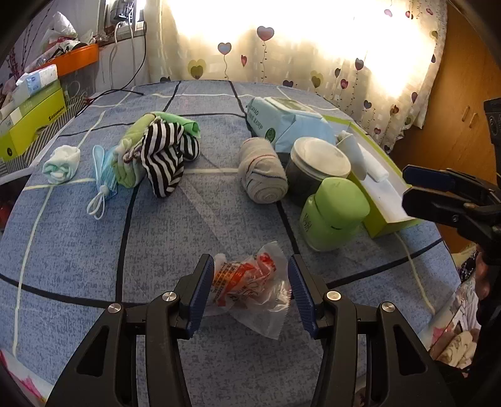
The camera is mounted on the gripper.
In the wrist camera image, does the white towel seen at x=261, y=172 need to be moved right or left to be at the green-rimmed white box seen at x=388, y=213?
=> right
In the camera's frame, what displacement brings the green lid seen at x=343, y=207 to where the green-rimmed white box seen at x=388, y=213 is? Give left/right, up/down and forward/back. In inches, please.
=> right by 5.3 in, then down by 0.3 in, then forward by 3.7 in
In the photo, is the face mask further right or further left than the white towel seen at x=261, y=172?
=> left
Is the white towel seen at x=261, y=172 under 0.7 in wide?
=> no
